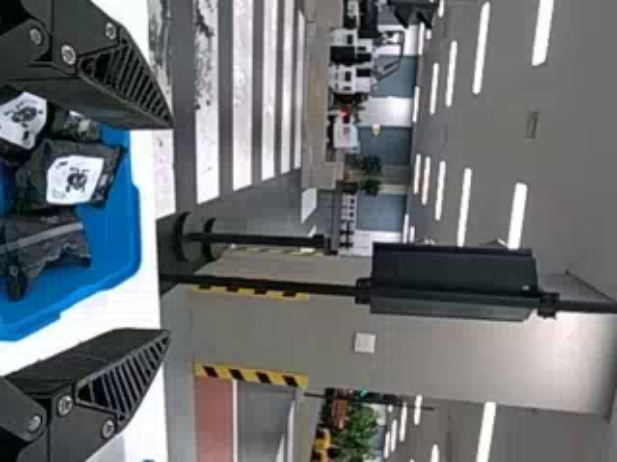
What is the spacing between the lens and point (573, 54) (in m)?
3.39

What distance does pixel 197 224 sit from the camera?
9.303 ft

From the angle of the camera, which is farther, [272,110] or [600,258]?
[272,110]

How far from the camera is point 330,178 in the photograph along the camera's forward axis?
774.1cm

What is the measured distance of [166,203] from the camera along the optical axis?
7.837 feet

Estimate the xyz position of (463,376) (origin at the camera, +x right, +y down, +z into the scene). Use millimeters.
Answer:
(982, 923, 2616)

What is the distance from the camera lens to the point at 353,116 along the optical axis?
10.11 metres

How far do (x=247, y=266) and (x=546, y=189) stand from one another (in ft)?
8.97

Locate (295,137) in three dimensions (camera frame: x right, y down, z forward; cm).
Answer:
(-18.5, -138.2, 615.6)

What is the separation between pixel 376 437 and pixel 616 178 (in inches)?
349.26

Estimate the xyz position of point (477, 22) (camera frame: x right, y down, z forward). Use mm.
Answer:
(2806, -3490, 6829)

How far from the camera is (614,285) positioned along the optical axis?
2.59 m

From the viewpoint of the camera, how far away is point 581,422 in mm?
2847

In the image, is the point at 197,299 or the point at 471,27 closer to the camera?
the point at 197,299

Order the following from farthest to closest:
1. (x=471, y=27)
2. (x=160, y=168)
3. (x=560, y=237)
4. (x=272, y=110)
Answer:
(x=471, y=27)
(x=272, y=110)
(x=560, y=237)
(x=160, y=168)

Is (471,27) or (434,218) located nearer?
(471,27)

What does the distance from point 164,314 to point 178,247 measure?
41.3cm

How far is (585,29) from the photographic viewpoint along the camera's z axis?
3240mm

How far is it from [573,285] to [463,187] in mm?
3837

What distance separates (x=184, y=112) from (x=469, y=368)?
7.793 ft

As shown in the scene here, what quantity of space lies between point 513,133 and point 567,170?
1469mm

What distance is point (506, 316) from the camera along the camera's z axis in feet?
6.02

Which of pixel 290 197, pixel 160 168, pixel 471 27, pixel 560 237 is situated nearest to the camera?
pixel 160 168
